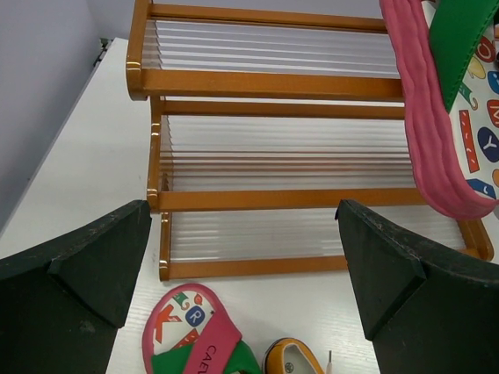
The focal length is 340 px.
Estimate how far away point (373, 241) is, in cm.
10.7
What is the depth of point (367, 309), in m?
0.114
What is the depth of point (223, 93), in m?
0.268
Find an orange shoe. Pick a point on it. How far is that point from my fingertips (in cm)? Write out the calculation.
Where the fingertips would meet: at (243, 205), depth ≈ 14.9 cm
Orange shoe: at (288, 356), depth ≈ 39.1 cm
Ahead = object depth − fingertip depth = 39.1 − 14.9 = 24.2 cm
Right of the fingertips ≈ 4.2 cm
Down from the fingertips ≈ 20.0 cm
Distance = √(ahead² + right² + down²) = √(24.2² + 4.2² + 20.0²) = 31.7 cm
